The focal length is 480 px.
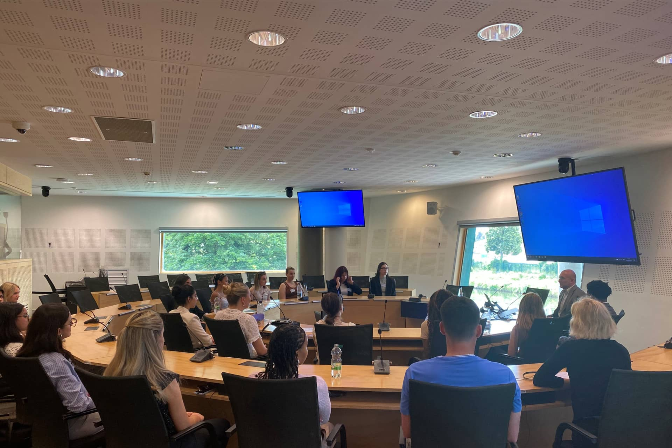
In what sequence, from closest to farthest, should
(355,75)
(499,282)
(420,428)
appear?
(420,428) → (355,75) → (499,282)

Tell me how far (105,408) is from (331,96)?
3.06 metres

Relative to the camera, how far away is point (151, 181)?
32.9ft

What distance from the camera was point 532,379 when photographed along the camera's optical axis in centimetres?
345

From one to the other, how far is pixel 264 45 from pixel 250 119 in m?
1.99

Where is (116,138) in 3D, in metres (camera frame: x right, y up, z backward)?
(-2.71, 1.05, -5.94)

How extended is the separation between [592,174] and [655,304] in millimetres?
2018

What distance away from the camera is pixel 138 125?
5.31m

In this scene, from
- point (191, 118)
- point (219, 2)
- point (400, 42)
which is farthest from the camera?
point (191, 118)

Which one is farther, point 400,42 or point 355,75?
point 355,75

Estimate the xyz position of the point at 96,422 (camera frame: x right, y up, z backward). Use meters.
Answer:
(-1.48, -1.22, -2.96)

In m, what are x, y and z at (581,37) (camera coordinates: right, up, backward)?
(1.59, 1.21, -3.11)

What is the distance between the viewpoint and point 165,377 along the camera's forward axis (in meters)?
2.62

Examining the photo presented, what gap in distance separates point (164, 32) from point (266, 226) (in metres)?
11.6

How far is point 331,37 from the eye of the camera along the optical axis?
3.13m

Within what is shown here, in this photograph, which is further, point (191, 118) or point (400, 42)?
point (191, 118)

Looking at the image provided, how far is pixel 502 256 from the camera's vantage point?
34.4 ft

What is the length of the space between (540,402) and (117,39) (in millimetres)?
3846

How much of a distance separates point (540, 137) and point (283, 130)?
3.25 metres

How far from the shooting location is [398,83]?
13.3 feet

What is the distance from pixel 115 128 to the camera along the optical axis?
5.45 meters

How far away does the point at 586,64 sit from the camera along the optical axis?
3.57m

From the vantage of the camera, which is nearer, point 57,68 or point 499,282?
point 57,68
